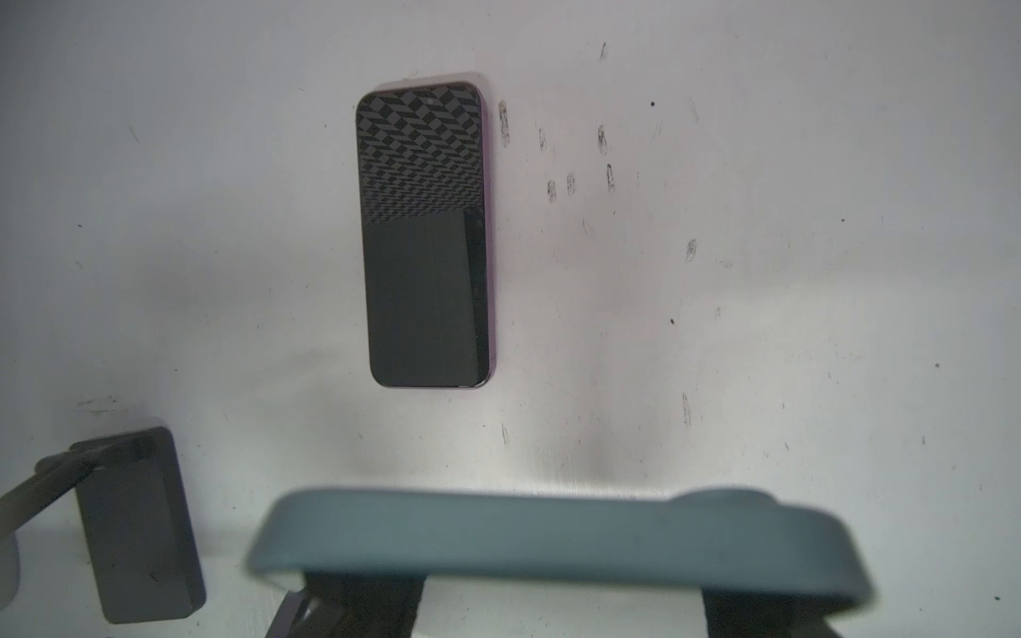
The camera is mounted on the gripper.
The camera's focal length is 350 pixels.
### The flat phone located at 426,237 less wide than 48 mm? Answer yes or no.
no

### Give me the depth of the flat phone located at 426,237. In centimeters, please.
19.3

